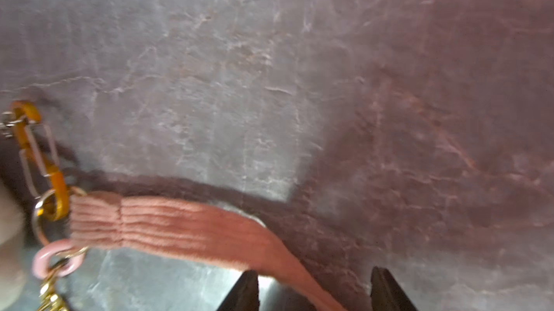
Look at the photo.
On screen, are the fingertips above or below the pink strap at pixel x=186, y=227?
below
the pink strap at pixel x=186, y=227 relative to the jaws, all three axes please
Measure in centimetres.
left by 5.4, up by 0.7 and forward by 2.0
